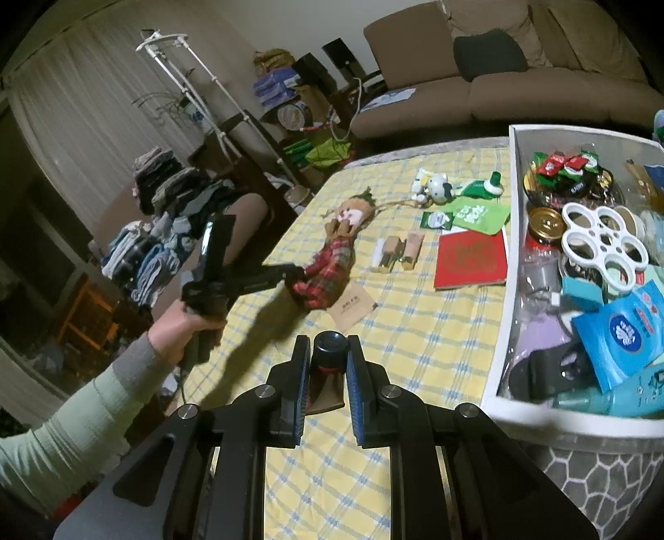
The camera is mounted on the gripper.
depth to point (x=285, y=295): 46.8 centimetres
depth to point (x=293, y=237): 58.6 centimetres
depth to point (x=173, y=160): 103.3 centimetres
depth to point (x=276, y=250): 58.4 centimetres
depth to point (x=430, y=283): 31.6 centimetres
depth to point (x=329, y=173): 157.6 centimetres
